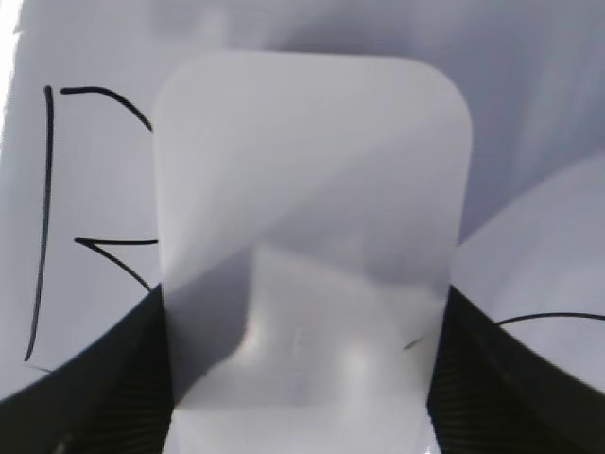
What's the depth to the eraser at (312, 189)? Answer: 3.6 inches
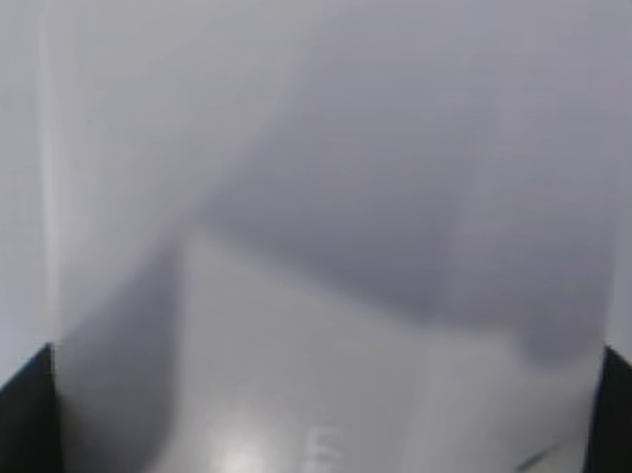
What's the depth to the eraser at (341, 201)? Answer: 3.7 inches
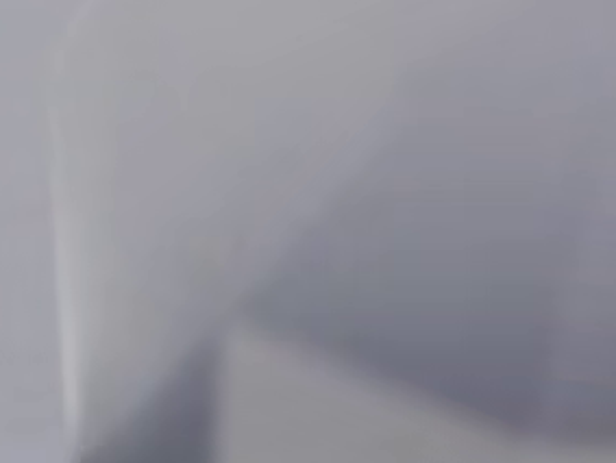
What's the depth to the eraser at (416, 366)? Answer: 3.7 inches
